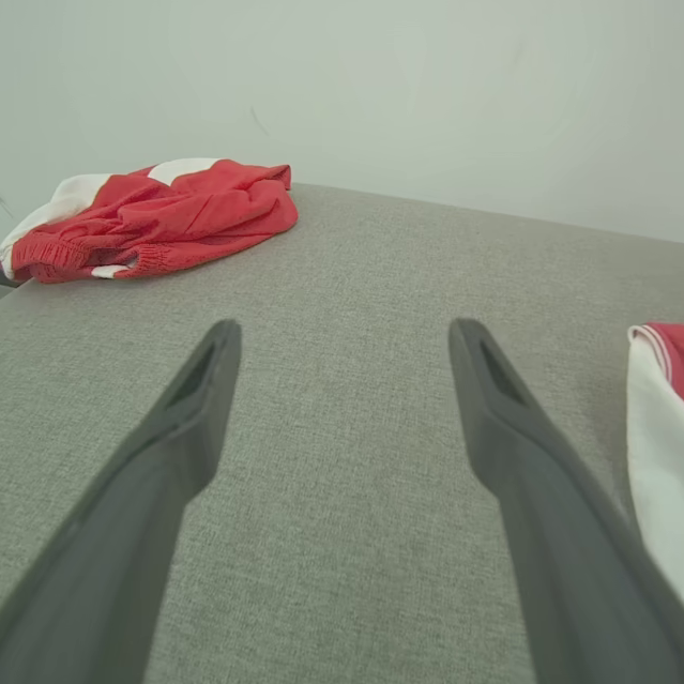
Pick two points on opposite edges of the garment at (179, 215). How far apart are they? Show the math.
Actual span ≈ 20.2 cm
Endpoints: (2, 243), (289, 198)
Span in pixels = √((289 - 2)² + (243 - 198)²) = 291 px
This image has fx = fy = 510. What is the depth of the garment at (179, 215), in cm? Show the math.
Distance from the camera = focal length × actual span / span in pixels = 510 × 20.2 / 291 = 35.4 cm
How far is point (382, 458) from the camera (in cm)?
23.3
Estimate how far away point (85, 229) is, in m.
0.334
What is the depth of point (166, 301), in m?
0.324
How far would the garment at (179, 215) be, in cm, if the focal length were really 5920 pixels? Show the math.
Distance from the camera = focal length × actual span / span in pixels = 5920 × 20.2 / 291 = 410.9 cm
